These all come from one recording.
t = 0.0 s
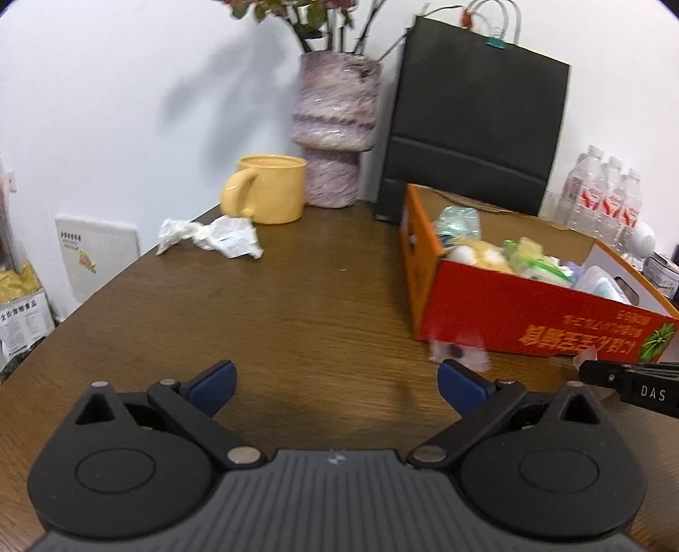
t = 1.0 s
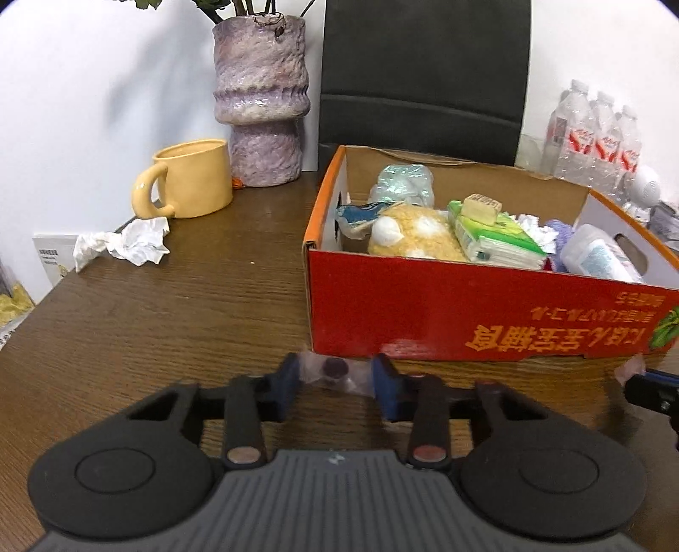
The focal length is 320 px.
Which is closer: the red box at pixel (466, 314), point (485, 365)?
red box at pixel (466, 314)
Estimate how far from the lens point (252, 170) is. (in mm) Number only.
404
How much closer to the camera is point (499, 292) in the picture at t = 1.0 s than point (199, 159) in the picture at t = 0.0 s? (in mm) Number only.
448
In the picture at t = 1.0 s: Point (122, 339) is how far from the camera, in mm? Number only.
184
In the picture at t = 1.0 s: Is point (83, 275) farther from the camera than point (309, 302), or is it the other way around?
point (83, 275)
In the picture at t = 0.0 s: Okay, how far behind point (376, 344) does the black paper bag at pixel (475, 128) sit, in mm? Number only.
158
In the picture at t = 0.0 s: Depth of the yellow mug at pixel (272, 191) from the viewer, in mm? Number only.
377
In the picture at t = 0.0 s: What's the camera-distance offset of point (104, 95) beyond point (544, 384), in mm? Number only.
317
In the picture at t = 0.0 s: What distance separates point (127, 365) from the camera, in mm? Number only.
173
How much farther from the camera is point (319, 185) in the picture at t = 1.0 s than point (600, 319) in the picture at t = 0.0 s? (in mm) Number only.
197
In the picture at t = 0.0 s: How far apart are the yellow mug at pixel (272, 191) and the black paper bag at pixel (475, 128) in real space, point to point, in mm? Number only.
303
